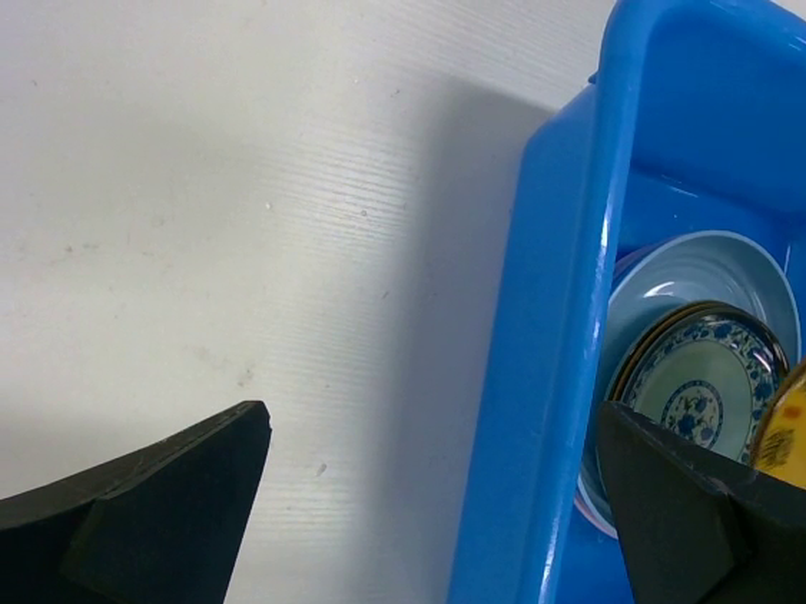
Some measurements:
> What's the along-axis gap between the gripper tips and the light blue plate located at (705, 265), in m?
0.173 metres
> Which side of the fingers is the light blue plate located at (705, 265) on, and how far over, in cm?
15.5 centimetres right
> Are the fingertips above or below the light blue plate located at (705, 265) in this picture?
below
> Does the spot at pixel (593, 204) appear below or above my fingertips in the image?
above
